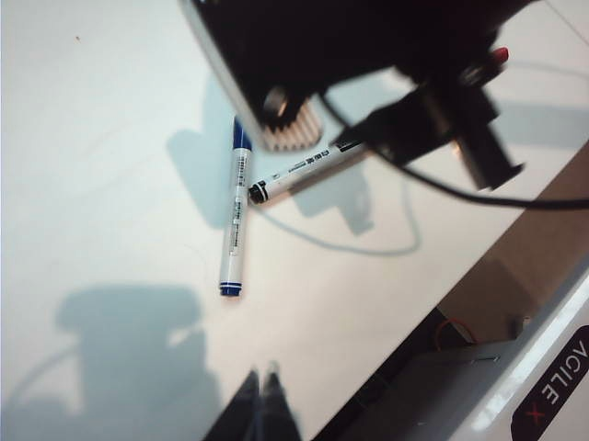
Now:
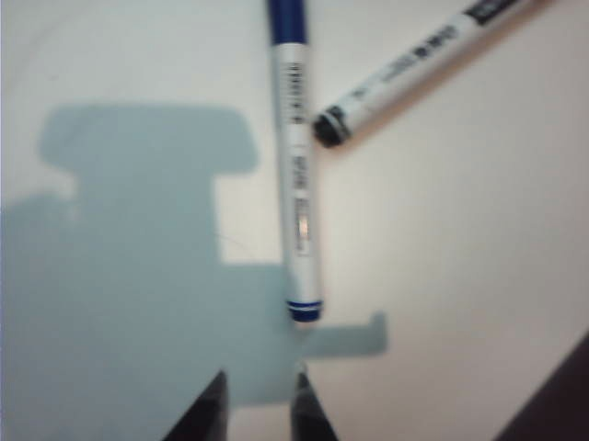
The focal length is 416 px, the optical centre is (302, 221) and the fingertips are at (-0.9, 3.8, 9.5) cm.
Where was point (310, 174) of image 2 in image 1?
[244, 213]
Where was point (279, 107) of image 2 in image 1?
[232, 178]
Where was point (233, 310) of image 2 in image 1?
[186, 289]
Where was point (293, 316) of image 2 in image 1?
[222, 291]
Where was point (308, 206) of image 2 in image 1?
[239, 228]
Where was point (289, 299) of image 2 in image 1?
[221, 281]
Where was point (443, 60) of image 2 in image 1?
[320, 165]
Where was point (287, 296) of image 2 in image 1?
[221, 280]
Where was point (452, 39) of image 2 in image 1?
[326, 156]
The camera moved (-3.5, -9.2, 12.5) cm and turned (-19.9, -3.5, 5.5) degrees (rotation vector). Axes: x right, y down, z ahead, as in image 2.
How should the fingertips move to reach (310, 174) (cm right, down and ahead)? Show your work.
In image 1: (244, 213)
Lens distortion: small
Corrected for the turn = (244, 213) rotated by (19.9, 3.5, -5.5) degrees = (259, 67)
Parallax in y = 67 - 174 = -107 px
Pixels from centre = 67 - 221 = -154 px
Depth = (focal length * move down - pixels from centre * move ahead) / parallax = (416 * (-9.2) - (-154) * 12.5) / (-107) = (-3827.2 - (-1925)) / (-107) = -1902.2 / (-107) = 17.8 cm
Right of the camera = (x - centre x) * depth / focal length = (310 - 302) * 17.8 / 416 = 0.3 cm
Down from the camera = (y - centre y) * depth / focal length = (174 - 221) * 17.8 / 416 = -2.0 cm
Offset = (right, down, depth) - fingertips = (0.3, -2.0, 17.8) - (-0.9, 3.8, 9.5) = (1.2, -5.8, 8.3) cm
Is that point where the fingertips would close? no
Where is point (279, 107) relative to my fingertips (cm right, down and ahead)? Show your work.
In image 1: (232, 178)
Lens distortion: small
Corrected for the turn = (232, 178) rotated by (19.9, 3.5, -5.5) degrees = (241, 28)
Parallax in y = 28 - 107 = -79 px
Pixels from centre = 28 - 221 = -193 px
Depth = (focal length * move down - pixels from centre * move ahead) / parallax = (416 * (-9.2) - (-193) * 12.5) / (-79) = (-3827.2 - (-2412.5)) / (-79) = -1414.7 / (-79) = 17.9 cm
Right of the camera = (x - centre x) * depth / focal length = (279 - 302) * 17.9 / 416 = -1.0 cm
Down from the camera = (y - centre y) * depth / focal length = (107 - 221) * 17.9 / 416 = -4.9 cm
Offset = (right, down, depth) - fingertips = (-1.0, -4.9, 17.9) - (-0.9, 3.8, 9.5) = (-0.1, -8.7, 8.4) cm
Is that point where the fingertips would close? no
